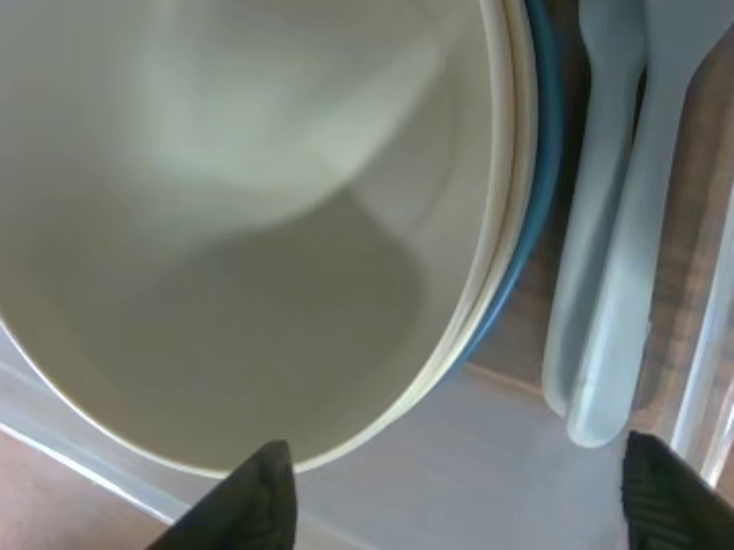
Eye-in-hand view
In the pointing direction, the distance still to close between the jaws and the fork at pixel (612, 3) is 125mm.
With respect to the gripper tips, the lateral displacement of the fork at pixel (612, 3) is 48mm right.
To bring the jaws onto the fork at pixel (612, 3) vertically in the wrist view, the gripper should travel 53mm up.
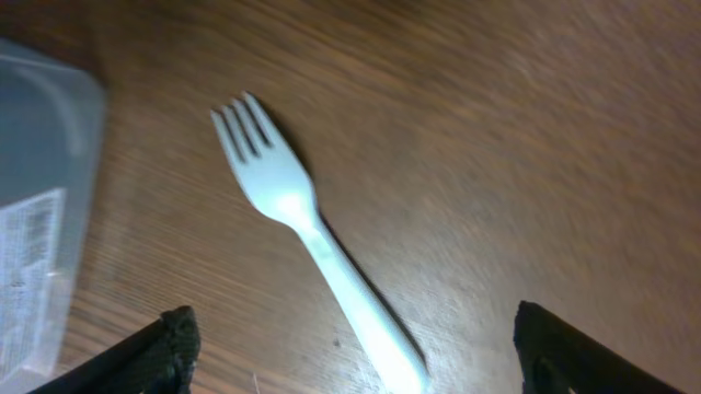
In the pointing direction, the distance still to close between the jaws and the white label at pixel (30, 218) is 34mm.
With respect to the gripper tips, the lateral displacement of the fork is 31mm left.
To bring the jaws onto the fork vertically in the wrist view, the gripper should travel 19mm up.
